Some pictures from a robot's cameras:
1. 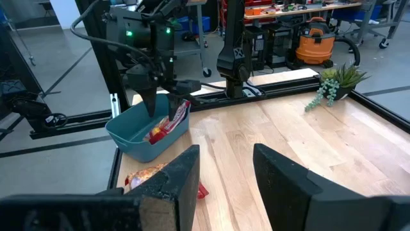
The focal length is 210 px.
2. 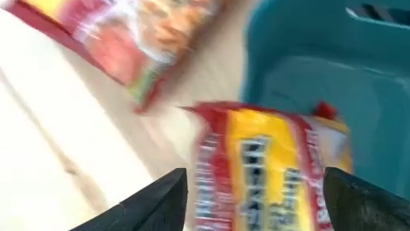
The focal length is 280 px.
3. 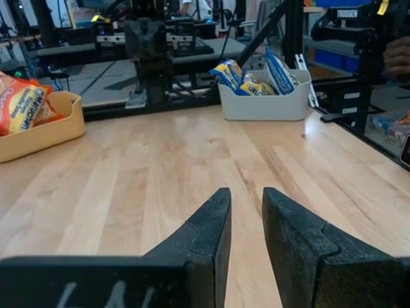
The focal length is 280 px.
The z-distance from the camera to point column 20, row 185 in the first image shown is 1.57 metres.
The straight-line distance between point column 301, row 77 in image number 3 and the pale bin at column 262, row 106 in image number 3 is 0.15 metres.
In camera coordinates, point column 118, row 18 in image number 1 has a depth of 0.35 metres.
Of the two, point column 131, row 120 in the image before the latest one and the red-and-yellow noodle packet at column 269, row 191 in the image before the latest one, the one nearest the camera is the red-and-yellow noodle packet at column 269, row 191 in the image before the latest one.
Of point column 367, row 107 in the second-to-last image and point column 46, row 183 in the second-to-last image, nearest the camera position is point column 367, row 107 in the second-to-last image.
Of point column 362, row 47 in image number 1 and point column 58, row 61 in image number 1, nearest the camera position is point column 362, row 47 in image number 1.
